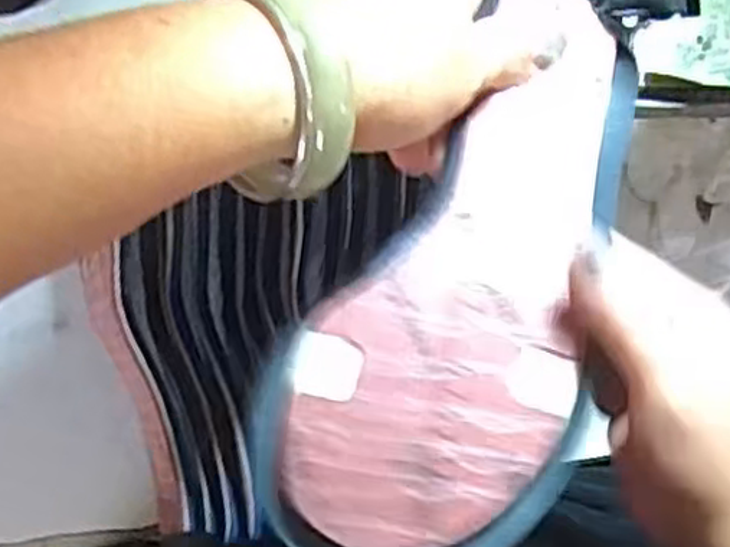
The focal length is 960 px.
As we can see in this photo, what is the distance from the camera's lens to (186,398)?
0.487m

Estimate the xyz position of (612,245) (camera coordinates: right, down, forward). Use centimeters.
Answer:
(8.8, -1.0, 33.6)

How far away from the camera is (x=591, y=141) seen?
35.7 cm

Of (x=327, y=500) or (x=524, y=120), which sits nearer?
(x=327, y=500)

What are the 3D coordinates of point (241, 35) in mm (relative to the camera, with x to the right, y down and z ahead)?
(-33, -64, 271)

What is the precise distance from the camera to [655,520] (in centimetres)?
34.0

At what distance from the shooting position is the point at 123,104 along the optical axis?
250 millimetres

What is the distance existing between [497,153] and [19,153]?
17.3cm

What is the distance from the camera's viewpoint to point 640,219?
550 millimetres

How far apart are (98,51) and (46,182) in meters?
0.037

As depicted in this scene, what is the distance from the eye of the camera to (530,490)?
32.1 centimetres

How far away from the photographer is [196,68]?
0.860ft

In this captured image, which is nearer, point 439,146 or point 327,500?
point 327,500

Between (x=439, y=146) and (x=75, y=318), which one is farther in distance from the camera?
(x=75, y=318)

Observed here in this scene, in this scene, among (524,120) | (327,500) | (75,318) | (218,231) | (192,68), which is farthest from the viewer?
(75,318)

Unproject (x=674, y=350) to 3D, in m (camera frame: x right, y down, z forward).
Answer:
(0.103, 0.026, 0.310)

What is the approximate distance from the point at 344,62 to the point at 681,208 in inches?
12.85

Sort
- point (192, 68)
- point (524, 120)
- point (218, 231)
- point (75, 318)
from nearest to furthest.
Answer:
point (192, 68) < point (524, 120) < point (218, 231) < point (75, 318)

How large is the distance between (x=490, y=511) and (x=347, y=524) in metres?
0.048

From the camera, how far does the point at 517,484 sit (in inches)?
12.52

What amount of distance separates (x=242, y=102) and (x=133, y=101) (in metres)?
0.029

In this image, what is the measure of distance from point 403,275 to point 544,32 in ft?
0.355

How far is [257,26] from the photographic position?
27.4cm
